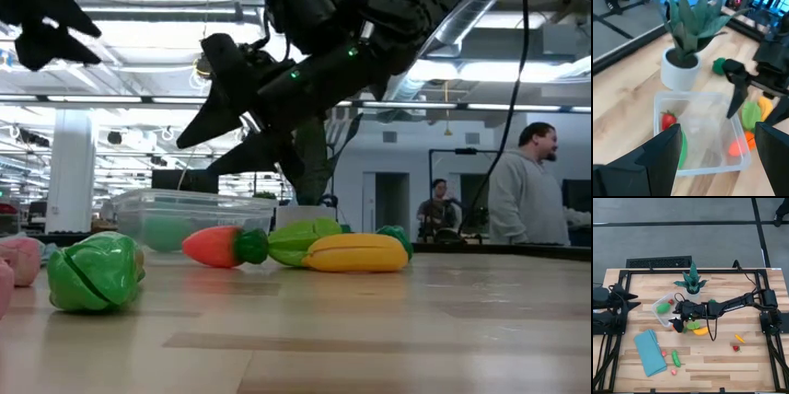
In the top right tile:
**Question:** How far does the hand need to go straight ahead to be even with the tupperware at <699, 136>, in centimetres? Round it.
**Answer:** 25 cm

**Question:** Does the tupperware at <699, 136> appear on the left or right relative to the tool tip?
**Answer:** left

